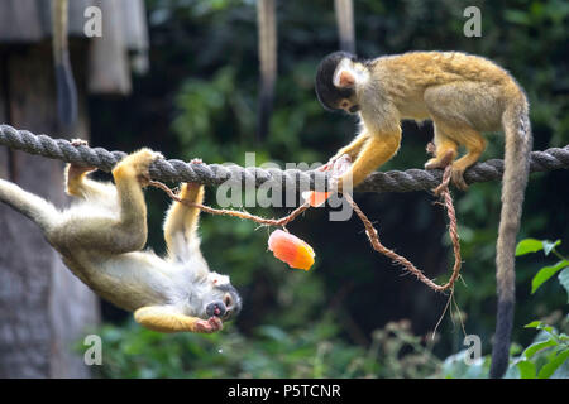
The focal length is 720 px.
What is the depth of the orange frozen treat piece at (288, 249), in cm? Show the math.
Opposite edges: (269, 235), (313, 264)
Actual span ≈ 24.5 cm
Apparent span = √((313 − 269)² + (264 − 235)²) = 53 px
Distance from the camera = focal length × actual span / apparent span = 720 × 24.5 / 53 = 332.8 cm
